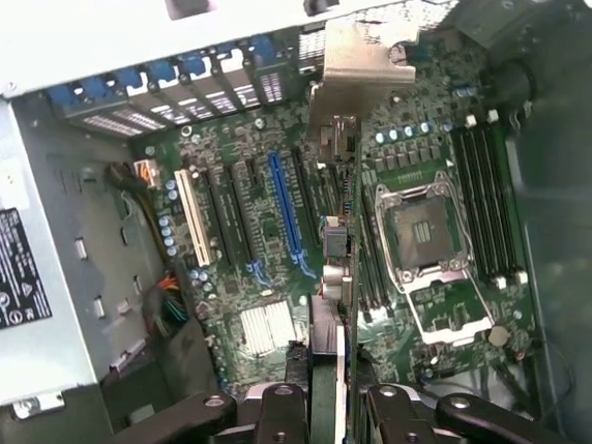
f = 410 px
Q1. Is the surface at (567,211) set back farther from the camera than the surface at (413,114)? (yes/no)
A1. No

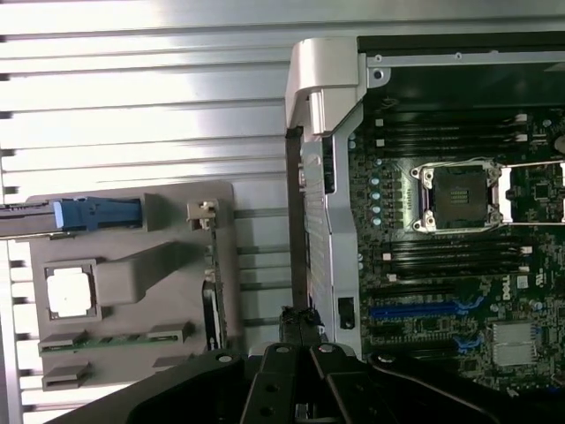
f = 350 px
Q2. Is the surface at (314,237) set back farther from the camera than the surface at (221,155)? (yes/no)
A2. No

